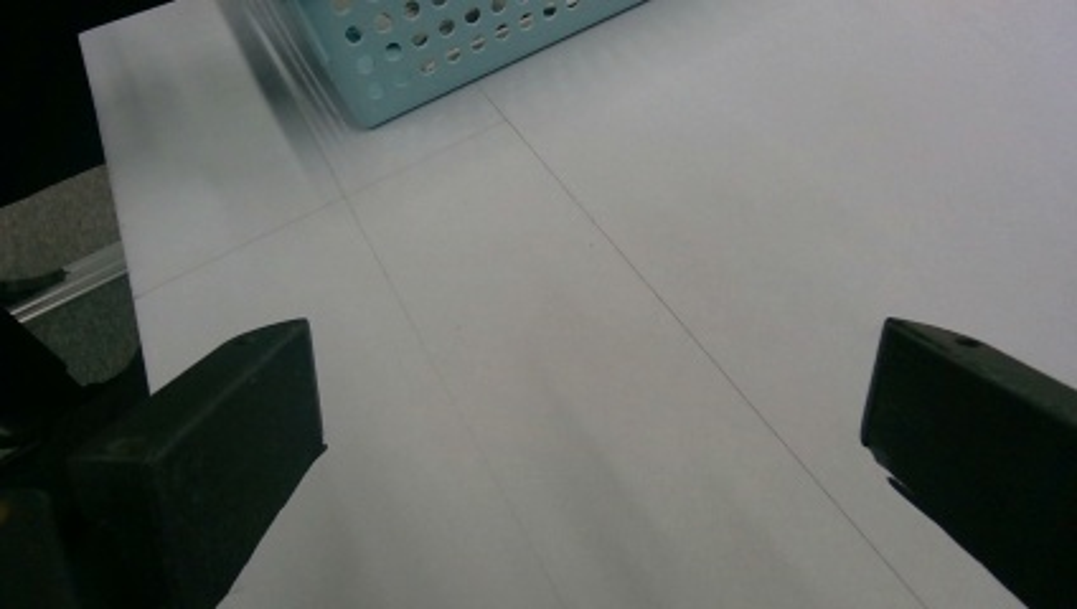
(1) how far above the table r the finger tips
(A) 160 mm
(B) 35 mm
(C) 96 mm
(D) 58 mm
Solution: C
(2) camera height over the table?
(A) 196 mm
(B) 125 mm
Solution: A
